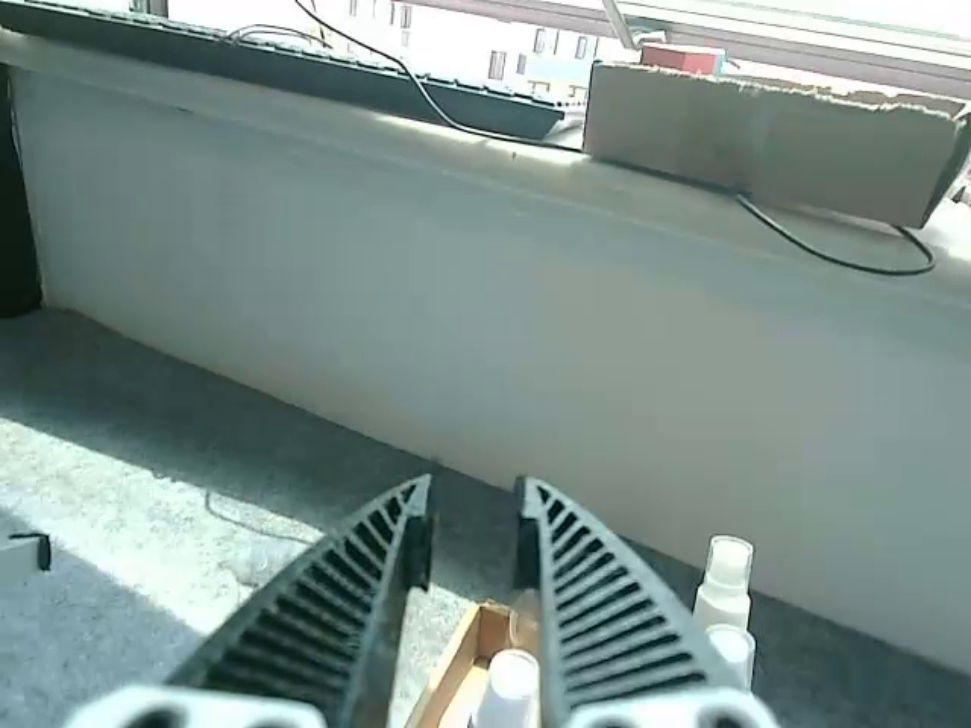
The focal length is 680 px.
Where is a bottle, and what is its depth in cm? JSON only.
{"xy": [722, 602], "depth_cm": 28.9}
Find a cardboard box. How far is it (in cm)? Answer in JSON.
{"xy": [871, 155], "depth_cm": 30.2}
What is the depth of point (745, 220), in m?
0.348
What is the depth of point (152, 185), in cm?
57.4
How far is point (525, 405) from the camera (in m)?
0.500
